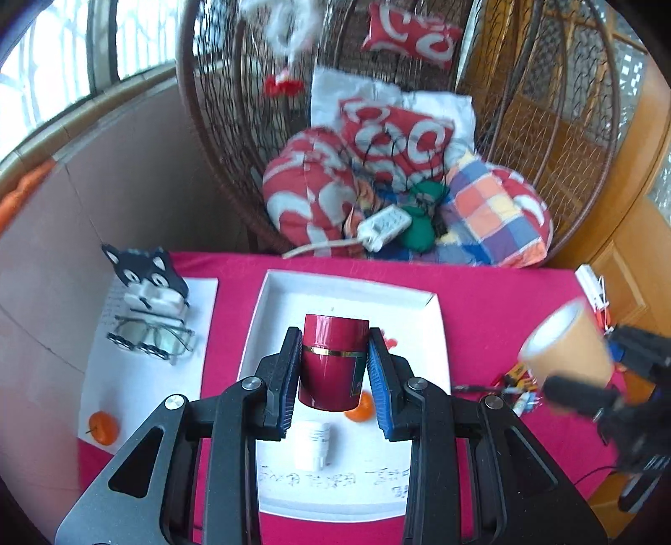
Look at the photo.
the white ribbed bottle located at (x=313, y=443) depth value (mm): 227
the shallow white tray located at (x=424, y=323) depth estimate (mm): 376
estimated depth of the glossy crimson canister located at (x=331, y=366) (mm): 98
